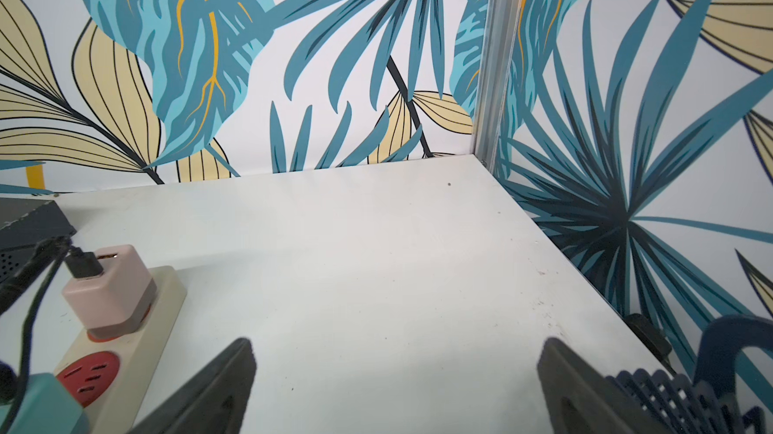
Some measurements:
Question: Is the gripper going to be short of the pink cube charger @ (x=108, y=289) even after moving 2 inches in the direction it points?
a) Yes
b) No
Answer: a)

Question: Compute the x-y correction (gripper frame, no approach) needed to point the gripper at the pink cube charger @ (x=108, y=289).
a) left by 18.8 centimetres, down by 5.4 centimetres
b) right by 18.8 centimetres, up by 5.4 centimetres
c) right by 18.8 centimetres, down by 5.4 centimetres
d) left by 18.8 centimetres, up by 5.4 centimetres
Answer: a)

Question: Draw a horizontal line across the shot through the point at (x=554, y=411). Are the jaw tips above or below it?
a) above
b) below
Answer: a)

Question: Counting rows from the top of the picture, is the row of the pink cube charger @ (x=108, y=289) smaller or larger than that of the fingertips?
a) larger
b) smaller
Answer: b)

